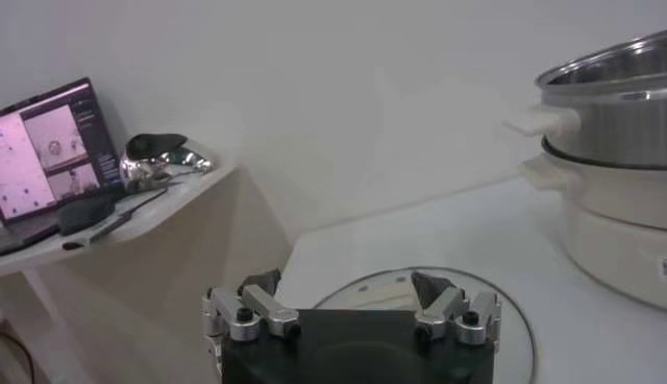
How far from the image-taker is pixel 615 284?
1.119ft

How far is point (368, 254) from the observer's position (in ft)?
1.934

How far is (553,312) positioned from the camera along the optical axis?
0.355m

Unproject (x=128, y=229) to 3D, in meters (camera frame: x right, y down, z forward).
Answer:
(-0.263, 0.040, 0.438)

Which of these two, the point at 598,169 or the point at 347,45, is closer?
the point at 598,169

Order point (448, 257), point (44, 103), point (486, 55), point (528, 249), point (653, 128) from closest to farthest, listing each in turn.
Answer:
1. point (653, 128)
2. point (528, 249)
3. point (448, 257)
4. point (486, 55)
5. point (44, 103)

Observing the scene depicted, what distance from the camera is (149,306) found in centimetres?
90.1

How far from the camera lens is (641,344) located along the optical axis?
0.967 feet

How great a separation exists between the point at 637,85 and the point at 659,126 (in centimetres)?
3.5

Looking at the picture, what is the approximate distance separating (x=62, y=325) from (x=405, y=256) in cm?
99.9

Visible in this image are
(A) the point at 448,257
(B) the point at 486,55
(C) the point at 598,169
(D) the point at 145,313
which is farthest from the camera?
(D) the point at 145,313

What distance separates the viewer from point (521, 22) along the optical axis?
59.9 cm

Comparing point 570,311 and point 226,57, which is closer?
point 570,311

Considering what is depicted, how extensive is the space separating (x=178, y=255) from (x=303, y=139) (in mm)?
432

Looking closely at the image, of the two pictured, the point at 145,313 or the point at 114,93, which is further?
the point at 145,313

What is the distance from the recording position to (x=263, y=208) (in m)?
0.773

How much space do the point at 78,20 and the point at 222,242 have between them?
1.808 feet

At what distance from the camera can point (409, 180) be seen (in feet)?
2.317

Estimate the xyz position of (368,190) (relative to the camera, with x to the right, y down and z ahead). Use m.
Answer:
(0.073, -0.015, 0.725)

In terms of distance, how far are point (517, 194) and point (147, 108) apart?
765 mm

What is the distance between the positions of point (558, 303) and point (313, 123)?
0.510 metres

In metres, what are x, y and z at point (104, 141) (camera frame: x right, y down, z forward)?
(-0.494, -0.121, 0.736)

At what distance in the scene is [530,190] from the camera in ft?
2.009
